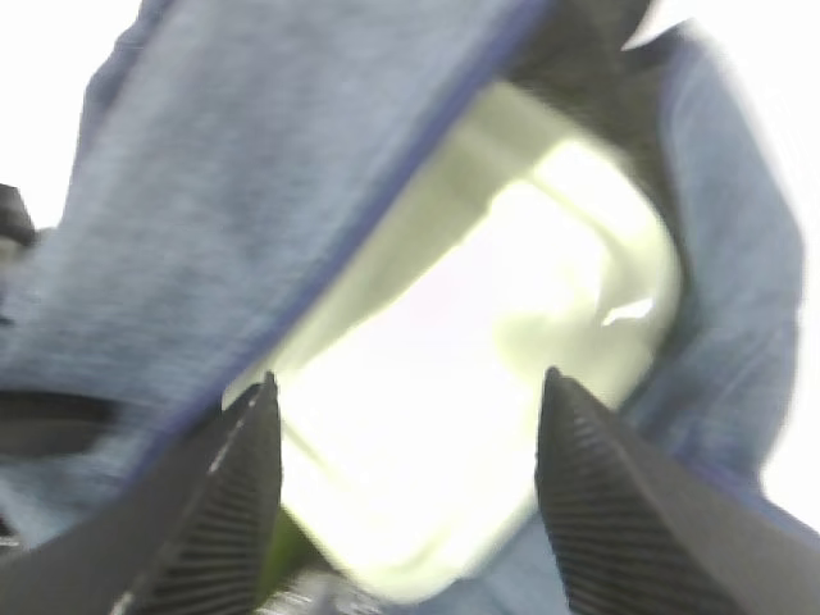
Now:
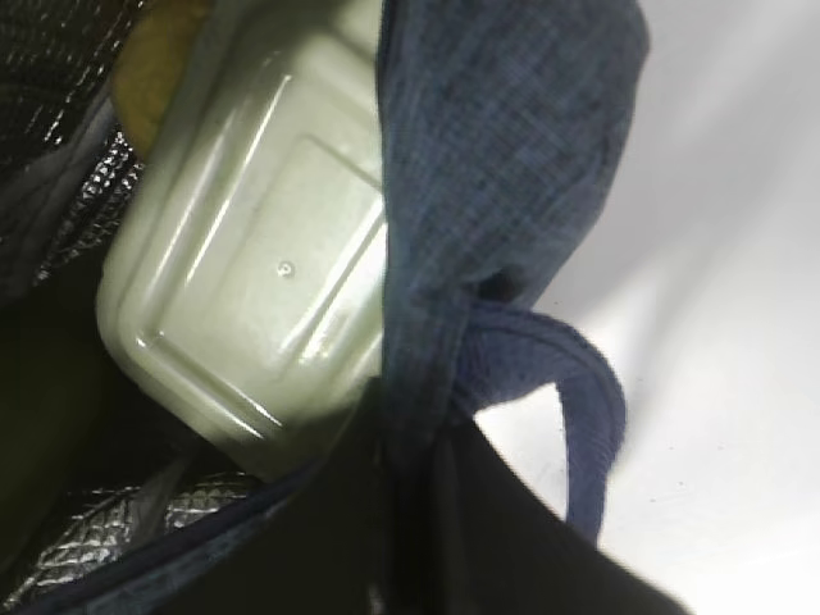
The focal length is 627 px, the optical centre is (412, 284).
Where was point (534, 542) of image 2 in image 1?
on the gripper
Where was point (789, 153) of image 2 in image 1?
out of view
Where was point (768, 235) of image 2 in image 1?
out of view
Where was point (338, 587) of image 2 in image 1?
on the gripper
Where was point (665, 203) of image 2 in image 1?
[801, 383]
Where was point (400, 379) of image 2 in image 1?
moved
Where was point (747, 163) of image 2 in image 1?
out of view
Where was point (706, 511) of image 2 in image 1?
out of view
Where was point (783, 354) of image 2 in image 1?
out of view
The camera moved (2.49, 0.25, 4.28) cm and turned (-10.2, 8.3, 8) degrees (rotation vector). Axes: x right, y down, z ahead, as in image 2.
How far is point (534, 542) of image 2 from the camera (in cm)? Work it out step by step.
In image 1: it moves with the camera, so can't triangulate
Estimated depth ≈ 6.9 cm
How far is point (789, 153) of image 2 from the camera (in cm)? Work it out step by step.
In image 1: out of view, so can't triangulate
Estimated depth ≈ 20.3 cm
